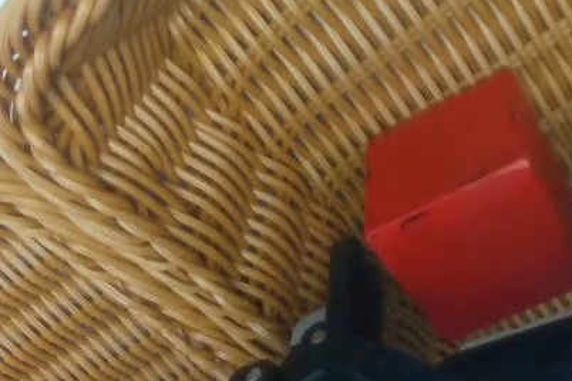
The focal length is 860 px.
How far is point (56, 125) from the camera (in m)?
0.22
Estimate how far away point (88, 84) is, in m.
0.22
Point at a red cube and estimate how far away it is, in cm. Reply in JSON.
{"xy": [473, 225], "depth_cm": 23.5}
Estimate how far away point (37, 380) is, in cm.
34.7
